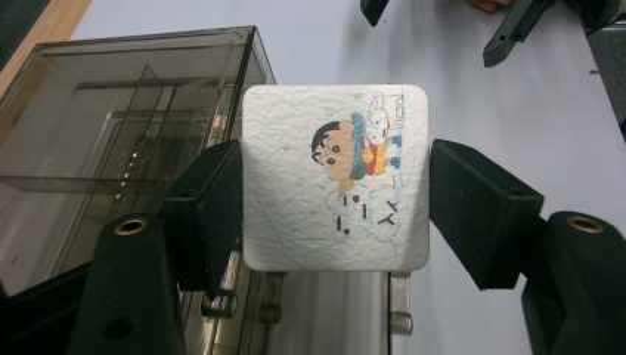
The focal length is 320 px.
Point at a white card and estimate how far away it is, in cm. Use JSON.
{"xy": [335, 138], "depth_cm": 9.7}
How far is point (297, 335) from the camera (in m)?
0.193
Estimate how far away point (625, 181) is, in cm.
20.5
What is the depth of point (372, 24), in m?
0.250
